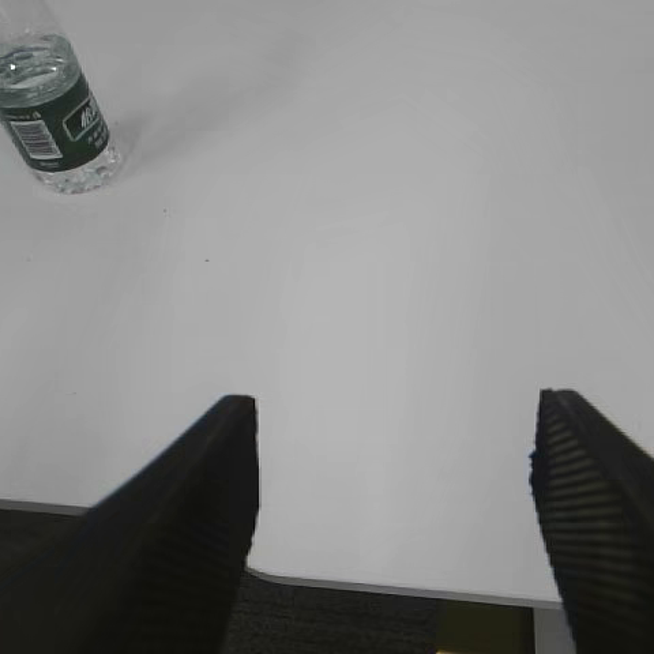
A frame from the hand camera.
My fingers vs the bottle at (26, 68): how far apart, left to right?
My estimate is 20.6 centimetres left.

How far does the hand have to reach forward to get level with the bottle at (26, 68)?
31.0 centimetres along the approach axis.

